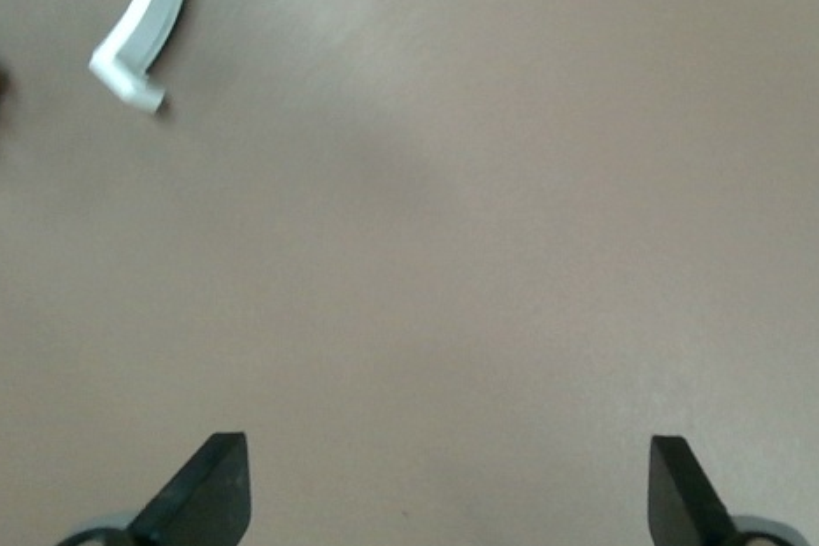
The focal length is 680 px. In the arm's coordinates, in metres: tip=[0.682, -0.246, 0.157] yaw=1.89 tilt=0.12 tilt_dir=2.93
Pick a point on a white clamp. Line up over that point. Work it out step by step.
White clamp: pixel (132, 44)
Where the gripper would land: (450, 350)
Gap right in the image ≈ -0.138 m
Gap up in the image ≈ 0.143 m
Image right, in the arm's axes = (cos(yaw), sin(yaw)) = (cos(1.89), sin(1.89)) = (-0.314, 0.949)
Image up, in the arm's axes = (-sin(yaw), cos(yaw)) = (-0.949, -0.314)
Move = gap right × image right + gap up × image up = -0.138 × (-0.314, 0.949) + 0.143 × (-0.949, -0.314) = (-0.092, -0.176) m
Target = tip + move = (0.682, -0.246) + (-0.092, -0.176) = (0.590, -0.422) m
Length of the move = √((-0.092)² + (-0.176)²) = 0.199 m
Already lined up (within 0.02 m)? 0.199 ≥ 0.02, so no
